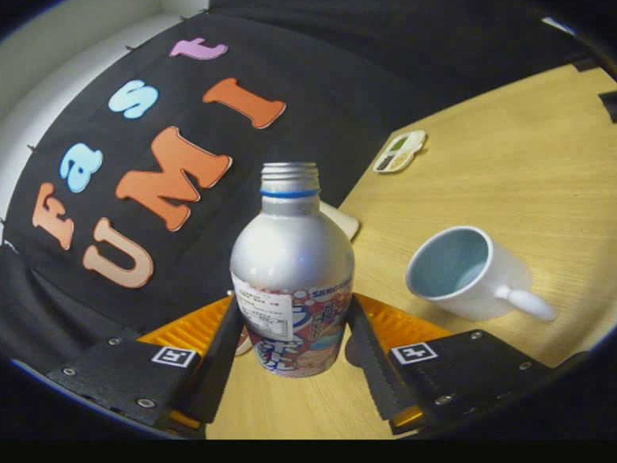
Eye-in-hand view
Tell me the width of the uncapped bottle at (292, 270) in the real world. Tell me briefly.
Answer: Close to 5.6 cm.
